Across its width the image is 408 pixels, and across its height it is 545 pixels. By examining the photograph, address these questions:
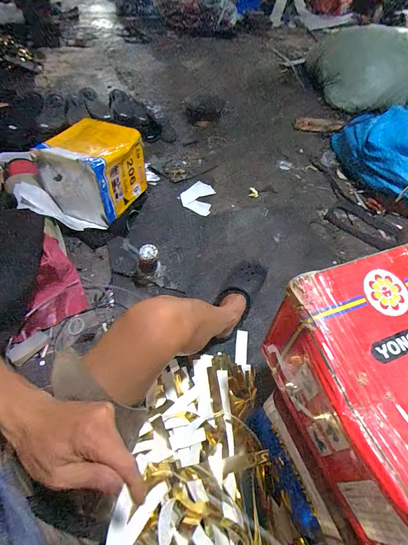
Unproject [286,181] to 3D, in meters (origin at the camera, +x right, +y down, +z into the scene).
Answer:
(0.361, -0.397, 1.253)

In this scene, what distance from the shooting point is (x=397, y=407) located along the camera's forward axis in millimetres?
321

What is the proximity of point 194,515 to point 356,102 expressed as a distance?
6.682 ft

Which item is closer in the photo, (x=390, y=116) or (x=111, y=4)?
(x=390, y=116)

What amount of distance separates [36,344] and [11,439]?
1.816 ft

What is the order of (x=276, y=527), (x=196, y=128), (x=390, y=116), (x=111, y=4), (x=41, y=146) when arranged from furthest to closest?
(x=111, y=4), (x=196, y=128), (x=390, y=116), (x=41, y=146), (x=276, y=527)

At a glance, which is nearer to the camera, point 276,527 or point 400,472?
point 400,472

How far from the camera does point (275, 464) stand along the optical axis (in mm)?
600

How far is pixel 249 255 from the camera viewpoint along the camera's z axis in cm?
95.6

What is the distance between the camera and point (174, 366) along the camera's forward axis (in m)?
0.765

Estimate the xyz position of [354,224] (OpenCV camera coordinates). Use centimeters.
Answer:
(58.7, -18.5, 111.9)

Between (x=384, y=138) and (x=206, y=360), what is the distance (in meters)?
1.064

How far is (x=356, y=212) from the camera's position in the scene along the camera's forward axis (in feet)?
3.788

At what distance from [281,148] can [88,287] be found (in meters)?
1.229

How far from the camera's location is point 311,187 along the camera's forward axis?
1226mm

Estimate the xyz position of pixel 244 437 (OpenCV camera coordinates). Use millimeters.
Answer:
(88, 361, 632)

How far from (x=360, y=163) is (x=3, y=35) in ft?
6.267

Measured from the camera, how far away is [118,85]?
146.7cm

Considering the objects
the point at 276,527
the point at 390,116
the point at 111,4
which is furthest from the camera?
the point at 111,4

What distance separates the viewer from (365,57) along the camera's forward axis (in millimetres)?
1542

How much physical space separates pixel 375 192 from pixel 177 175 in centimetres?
81.1

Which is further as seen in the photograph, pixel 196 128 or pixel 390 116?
pixel 196 128

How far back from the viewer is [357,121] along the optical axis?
1.297 m
